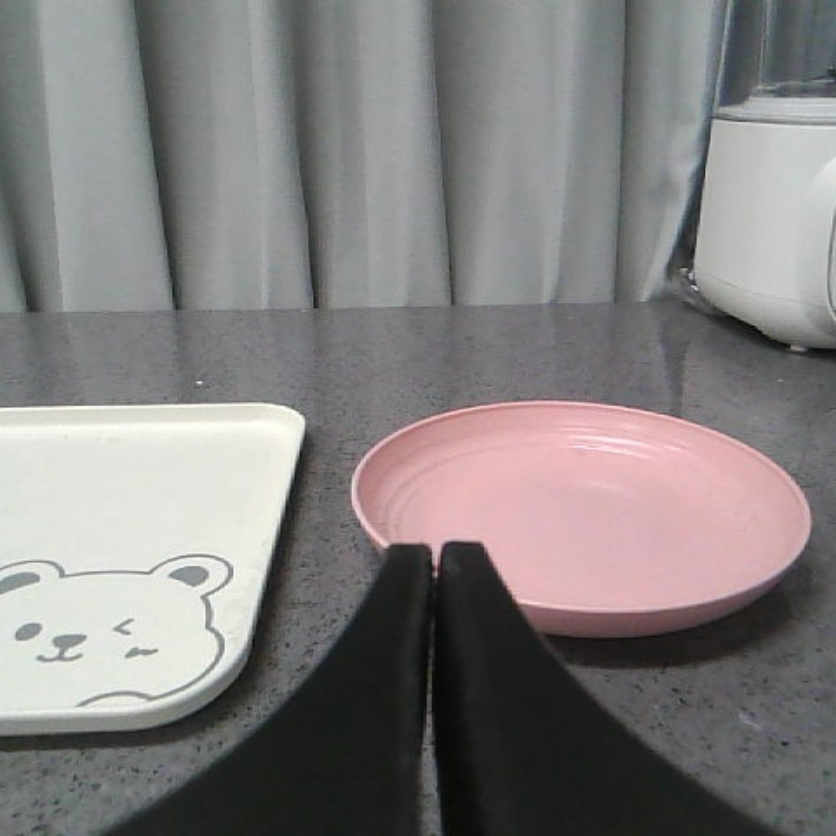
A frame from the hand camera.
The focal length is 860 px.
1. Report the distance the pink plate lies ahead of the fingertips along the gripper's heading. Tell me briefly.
Estimated 0.262 meters.
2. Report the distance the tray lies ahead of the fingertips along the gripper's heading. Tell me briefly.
Estimated 0.226 meters.
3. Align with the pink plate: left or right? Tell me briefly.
Right!
